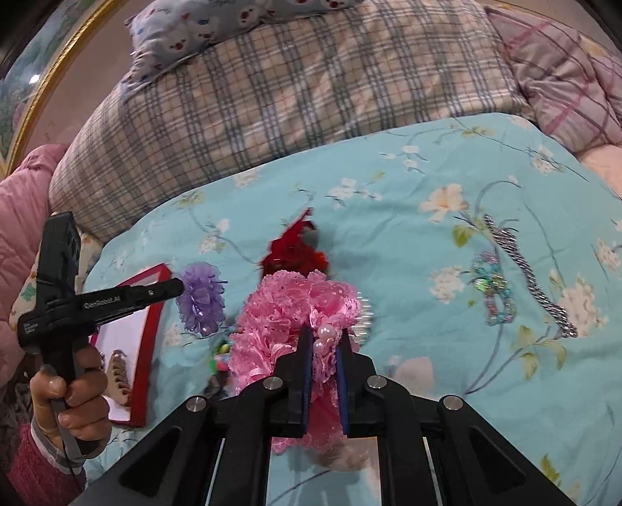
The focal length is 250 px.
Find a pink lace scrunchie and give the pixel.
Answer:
[292,311]

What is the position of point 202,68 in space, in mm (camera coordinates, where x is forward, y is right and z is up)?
(387, -230, 392)

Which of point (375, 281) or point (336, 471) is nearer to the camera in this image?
point (336, 471)

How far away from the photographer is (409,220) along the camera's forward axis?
265 mm

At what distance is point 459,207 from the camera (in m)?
0.25

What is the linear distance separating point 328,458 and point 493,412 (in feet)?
0.39

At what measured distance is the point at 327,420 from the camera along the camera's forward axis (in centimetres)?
10.2

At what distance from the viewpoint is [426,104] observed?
0.41 meters

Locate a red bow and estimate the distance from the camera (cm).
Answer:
(294, 250), 23.2 cm

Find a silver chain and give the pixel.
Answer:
(527,275)

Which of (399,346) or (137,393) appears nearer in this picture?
(399,346)

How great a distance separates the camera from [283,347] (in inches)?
4.72

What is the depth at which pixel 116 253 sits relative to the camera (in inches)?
21.23

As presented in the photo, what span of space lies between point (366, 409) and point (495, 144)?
42.1cm

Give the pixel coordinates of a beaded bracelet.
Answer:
(492,290)

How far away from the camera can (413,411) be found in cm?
5.8

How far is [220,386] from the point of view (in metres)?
0.21

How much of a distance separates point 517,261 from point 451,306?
87 millimetres

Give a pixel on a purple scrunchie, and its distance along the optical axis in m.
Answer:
[202, 297], 0.241 m

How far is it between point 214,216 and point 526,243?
48.2 centimetres

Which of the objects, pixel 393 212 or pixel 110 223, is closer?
pixel 393 212

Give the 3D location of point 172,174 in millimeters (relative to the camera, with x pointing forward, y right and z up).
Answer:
(501, -320, 185)

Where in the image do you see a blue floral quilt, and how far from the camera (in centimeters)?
[397, 217], 27.4 centimeters
